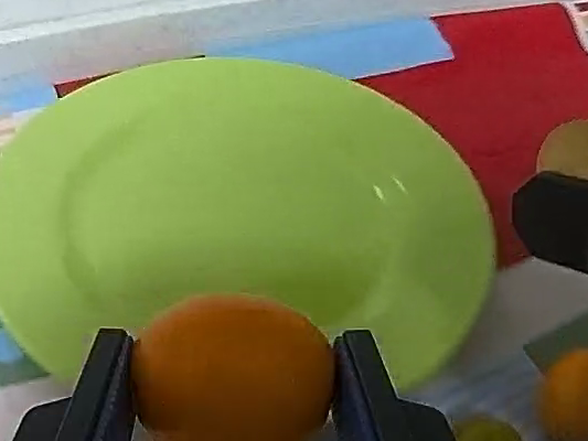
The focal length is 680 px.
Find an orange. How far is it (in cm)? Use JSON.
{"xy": [231, 379], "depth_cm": 9.9}
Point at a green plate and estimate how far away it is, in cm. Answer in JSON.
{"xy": [175, 180], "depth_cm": 31.1}
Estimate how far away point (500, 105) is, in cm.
37.8
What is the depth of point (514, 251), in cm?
29.4
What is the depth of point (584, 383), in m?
0.209
